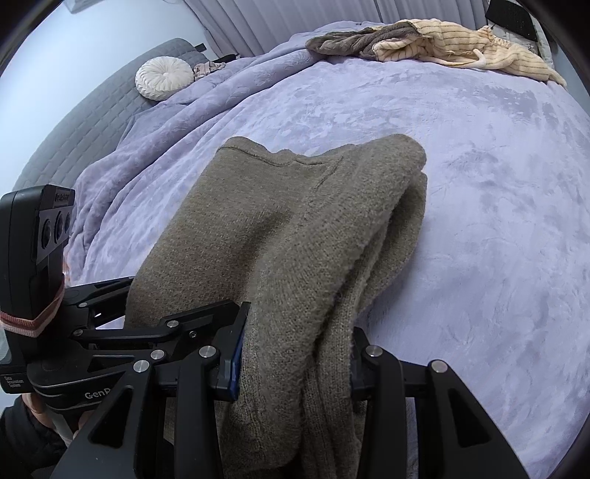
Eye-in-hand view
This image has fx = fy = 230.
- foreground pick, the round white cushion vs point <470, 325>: point <470, 325>
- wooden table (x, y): Not in view
